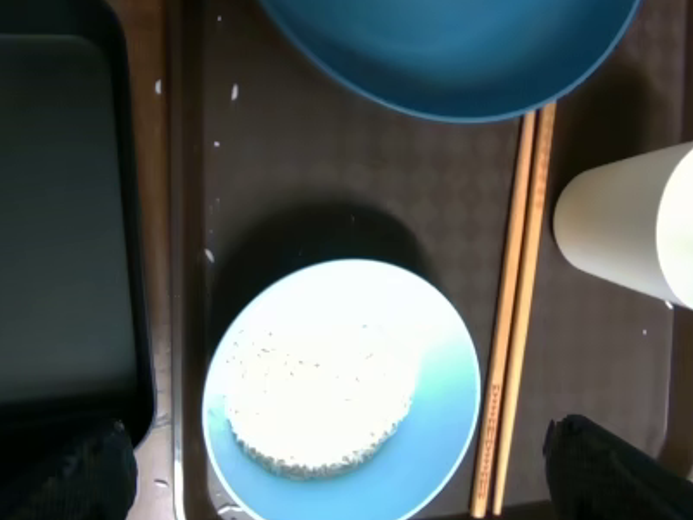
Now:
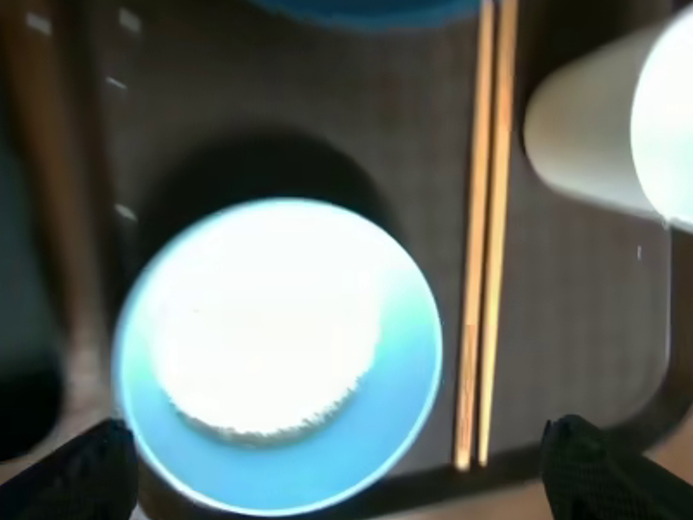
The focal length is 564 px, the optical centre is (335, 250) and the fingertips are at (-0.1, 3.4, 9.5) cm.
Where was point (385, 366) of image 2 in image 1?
[420, 414]
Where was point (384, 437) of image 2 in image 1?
[420, 479]
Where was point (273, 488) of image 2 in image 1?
[319, 517]
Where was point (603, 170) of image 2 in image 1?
[627, 257]
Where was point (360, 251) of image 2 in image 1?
[412, 308]
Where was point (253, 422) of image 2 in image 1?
[303, 457]
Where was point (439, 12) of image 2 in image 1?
[507, 115]
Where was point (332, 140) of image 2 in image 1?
[391, 209]
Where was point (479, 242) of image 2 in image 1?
[509, 308]
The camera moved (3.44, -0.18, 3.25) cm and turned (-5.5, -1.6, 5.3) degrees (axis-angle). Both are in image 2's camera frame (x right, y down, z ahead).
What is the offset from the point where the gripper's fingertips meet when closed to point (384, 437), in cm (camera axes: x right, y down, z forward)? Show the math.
Same point in image 1: (420, 479)
Lens distortion: small
Without the rotation = (420, 479) rotated by (5.5, 1.6, -5.3) degrees = (451, 410)
Shift in x = 451 - 384 = 67 px
Pixels from centre = 451 - 335 = 116 px
Depth = (focal length · move right - pixels from centre · move ahead) / shift = (564 · 3.44 - 116 · 3.25) / 67 = (1940.16 - 377) / 67 = 1563.16 / 67 = 23.3 cm
Right of the camera = (x - centre x) · depth / focal length = (384 - 335) · 23.3 / 564 = 2.0 cm
Down from the camera = (y - centre y) · depth / focal length = (437 - 250) · 23.3 / 564 = 7.7 cm
Offset = (right, down, depth) - fingertips = (2.0, 7.7, 23.3) - (-0.1, 3.4, 9.5) = (2.1, 4.3, 13.8) cm
Between the fingers? no
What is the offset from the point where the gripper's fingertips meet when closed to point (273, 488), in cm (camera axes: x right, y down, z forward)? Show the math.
Same point in image 1: (319, 517)
Lens distortion: small
Without the rotation = (319, 517) rotated by (5.5, 1.6, -5.3) degrees = (356, 453)
Shift in x = 356 - 273 = 83 px
Pixels from centre = 356 - 335 = 21 px
Depth = (focal length · move right - pixels from centre · move ahead) / shift = (564 · 3.44 - 21 · 3.25) / 83 = (1940.16 - 68.25) / 83 = 1871.91 / 83 = 22.6 cm
Right of the camera = (x - centre x) · depth / focal length = (273 - 335) · 22.6 / 564 = -2.5 cm
Down from the camera = (y - centre y) · depth / focal length = (488 - 250) · 22.6 / 564 = 9.5 cm
Offset = (right, down, depth) - fingertips = (-2.5, 9.5, 22.6) - (-0.1, 3.4, 9.5) = (-2.4, 6.1, 13.1) cm
Between the fingers? no
